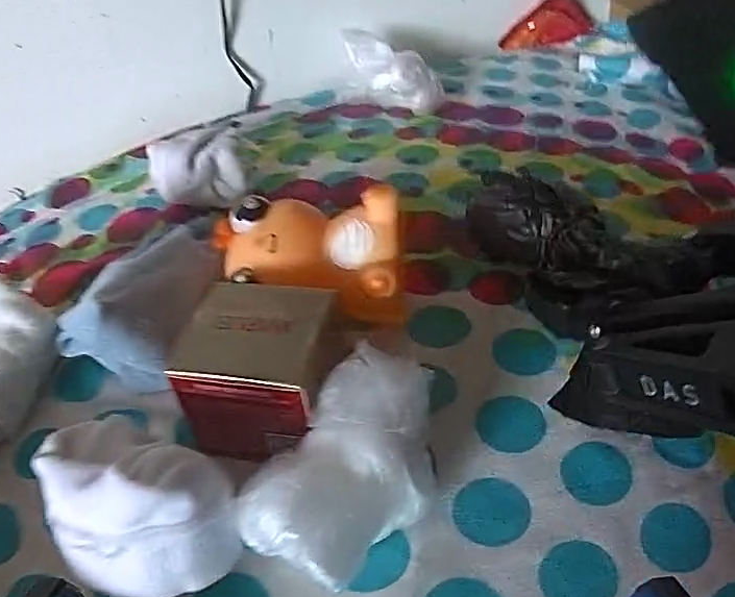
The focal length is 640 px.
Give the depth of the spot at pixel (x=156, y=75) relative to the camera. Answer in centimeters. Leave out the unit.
38.1
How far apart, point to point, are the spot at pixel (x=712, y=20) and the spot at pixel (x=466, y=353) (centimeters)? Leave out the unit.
16.0
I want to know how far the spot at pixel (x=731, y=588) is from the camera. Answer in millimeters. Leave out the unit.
158
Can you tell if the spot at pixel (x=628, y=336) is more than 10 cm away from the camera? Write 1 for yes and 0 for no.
1
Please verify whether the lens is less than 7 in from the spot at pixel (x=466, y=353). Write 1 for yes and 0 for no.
0
